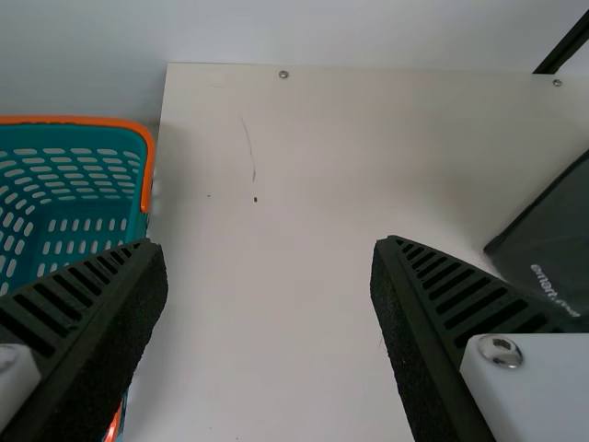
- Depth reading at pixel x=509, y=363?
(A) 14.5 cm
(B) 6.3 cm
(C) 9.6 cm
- (B) 6.3 cm
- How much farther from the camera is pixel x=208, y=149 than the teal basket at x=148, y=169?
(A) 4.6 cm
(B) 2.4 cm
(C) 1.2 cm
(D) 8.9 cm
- (D) 8.9 cm
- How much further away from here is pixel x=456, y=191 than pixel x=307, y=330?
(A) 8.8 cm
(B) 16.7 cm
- (A) 8.8 cm
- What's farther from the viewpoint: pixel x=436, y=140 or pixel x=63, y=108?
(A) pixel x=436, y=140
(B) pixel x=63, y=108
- (B) pixel x=63, y=108
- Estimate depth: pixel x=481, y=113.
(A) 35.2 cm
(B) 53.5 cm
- (B) 53.5 cm
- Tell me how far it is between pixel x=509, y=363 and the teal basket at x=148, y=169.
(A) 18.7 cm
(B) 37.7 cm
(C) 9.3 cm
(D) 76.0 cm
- (B) 37.7 cm
